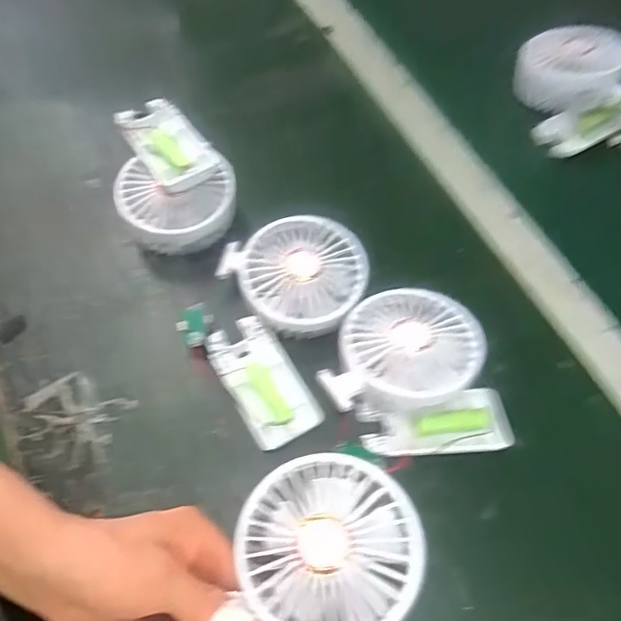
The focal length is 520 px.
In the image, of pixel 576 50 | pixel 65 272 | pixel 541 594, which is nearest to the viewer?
pixel 541 594

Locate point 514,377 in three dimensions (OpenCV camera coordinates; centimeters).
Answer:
(14.6, 5.0, 38.8)

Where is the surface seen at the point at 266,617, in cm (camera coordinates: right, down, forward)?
(-2.1, 14.0, 22.8)

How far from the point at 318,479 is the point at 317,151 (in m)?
0.294

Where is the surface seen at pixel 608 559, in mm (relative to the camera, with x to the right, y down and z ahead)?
(187, 159, 337)

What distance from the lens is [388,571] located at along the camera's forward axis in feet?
0.753

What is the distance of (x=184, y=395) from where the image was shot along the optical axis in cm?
36.6

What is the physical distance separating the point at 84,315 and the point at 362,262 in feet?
0.693

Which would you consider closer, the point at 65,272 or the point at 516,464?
the point at 516,464

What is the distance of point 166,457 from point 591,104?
482 mm

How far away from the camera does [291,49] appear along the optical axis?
1.759 feet

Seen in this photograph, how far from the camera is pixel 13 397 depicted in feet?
1.160

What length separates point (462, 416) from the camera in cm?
35.9

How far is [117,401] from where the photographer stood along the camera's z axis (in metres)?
0.358

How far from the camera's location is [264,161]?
455 mm

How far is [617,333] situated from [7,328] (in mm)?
464

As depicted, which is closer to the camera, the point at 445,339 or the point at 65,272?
the point at 445,339

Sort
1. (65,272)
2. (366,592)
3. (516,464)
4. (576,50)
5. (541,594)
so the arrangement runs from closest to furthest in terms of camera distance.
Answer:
(366,592) < (541,594) < (516,464) < (65,272) < (576,50)

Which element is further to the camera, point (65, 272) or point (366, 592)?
point (65, 272)

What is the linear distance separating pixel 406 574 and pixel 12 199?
0.426 metres

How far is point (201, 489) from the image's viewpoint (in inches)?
13.15

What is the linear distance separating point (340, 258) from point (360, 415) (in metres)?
0.110

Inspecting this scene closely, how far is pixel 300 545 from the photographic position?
0.789 ft
